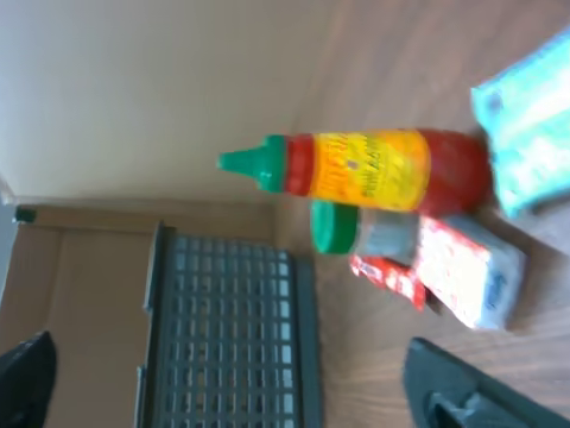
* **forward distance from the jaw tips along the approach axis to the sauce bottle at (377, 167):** 17.0 cm.
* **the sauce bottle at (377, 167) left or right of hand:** Right.
